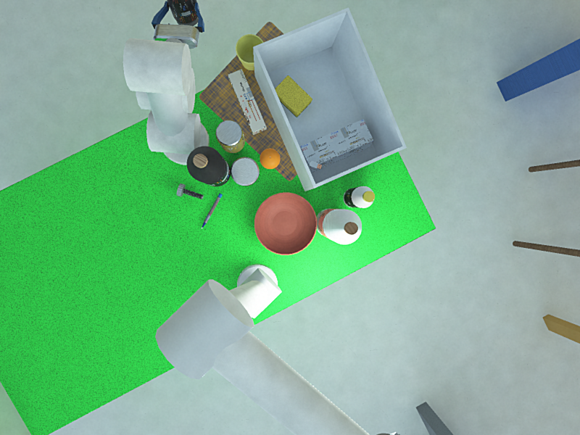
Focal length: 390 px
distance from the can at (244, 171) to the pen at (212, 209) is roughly 15.3 centimeters
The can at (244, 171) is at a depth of 116.4 centimeters.
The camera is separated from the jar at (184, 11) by 100.5 centimeters.
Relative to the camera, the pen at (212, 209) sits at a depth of 118.5 centimeters.
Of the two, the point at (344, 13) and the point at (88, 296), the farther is the point at (88, 296).
